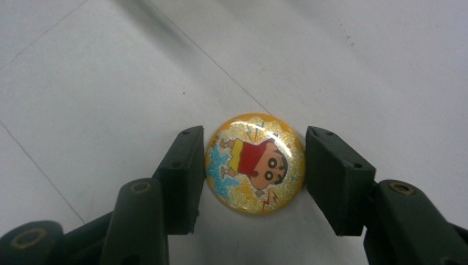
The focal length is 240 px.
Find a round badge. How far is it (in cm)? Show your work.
Position in the image: (254, 158)
Edge pixels: (205, 163), (304, 163)
Apparent size = 304 - 205 = 99 px
Physical size ≈ 3.7 cm
Distance = focal length × physical size / apparent size = 240 × 3.7 / 99 = 9.0 cm
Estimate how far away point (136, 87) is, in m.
0.116
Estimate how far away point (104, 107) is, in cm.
11.4
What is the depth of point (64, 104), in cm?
11.5
